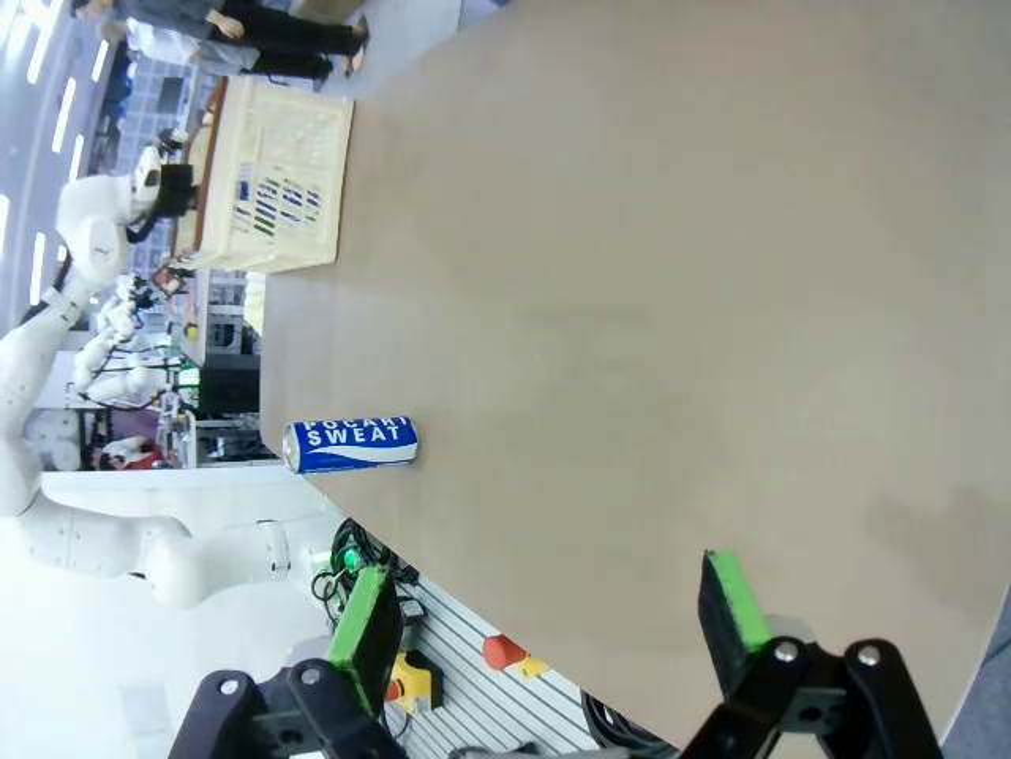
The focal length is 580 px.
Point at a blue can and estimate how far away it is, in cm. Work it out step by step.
Pixel: (351, 445)
Edge pixels: (283, 448), (417, 442)
Apparent size = √((417 - 283)² + (448 - 442)²) = 134 px
Actual size ≈ 12.6 cm
Depth = focal length · actual size / apparent size = 580 · 12.6 / 134 = 54.5 cm
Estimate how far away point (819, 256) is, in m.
0.241
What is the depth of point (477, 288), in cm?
48.1
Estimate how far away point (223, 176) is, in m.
0.641
